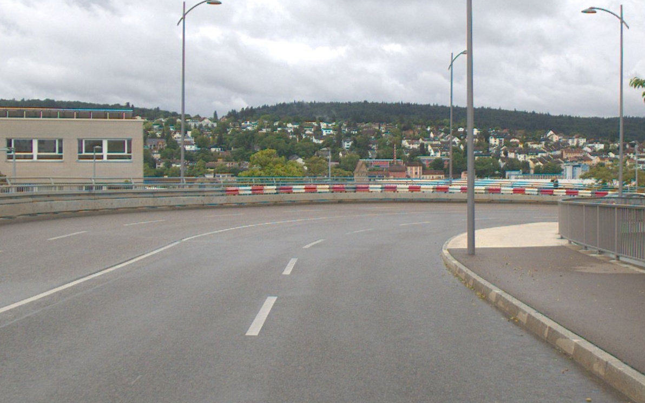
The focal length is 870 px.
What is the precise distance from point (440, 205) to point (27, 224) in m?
26.8

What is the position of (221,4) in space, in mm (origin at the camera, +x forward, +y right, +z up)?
(37384, -4315, 8064)

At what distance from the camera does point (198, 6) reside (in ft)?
123

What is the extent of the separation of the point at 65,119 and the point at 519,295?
59.1 m

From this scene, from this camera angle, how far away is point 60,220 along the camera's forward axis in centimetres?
2799

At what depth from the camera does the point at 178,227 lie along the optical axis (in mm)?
26451

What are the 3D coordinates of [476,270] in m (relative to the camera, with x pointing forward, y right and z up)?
(14.89, 2.64, -1.12)

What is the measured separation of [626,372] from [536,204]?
48.4 metres

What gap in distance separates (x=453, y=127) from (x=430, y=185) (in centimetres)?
407

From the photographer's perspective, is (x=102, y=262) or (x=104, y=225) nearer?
(x=102, y=262)

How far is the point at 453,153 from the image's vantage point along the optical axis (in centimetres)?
5275

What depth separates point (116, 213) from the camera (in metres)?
32.1

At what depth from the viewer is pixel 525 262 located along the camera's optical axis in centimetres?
1608

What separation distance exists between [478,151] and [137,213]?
18.4 m

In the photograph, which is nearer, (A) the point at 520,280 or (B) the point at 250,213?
(A) the point at 520,280

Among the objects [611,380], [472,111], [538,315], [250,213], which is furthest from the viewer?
[250,213]

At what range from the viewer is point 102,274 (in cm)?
1427

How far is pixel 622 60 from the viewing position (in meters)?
35.7

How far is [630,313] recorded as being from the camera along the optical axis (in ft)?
31.2

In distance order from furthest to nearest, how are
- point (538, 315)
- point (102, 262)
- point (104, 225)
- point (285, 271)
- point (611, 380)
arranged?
point (104, 225) > point (102, 262) > point (285, 271) > point (538, 315) > point (611, 380)

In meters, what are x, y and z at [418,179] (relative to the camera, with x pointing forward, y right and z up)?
(50.83, 5.58, 1.23)

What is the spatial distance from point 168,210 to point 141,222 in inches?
296
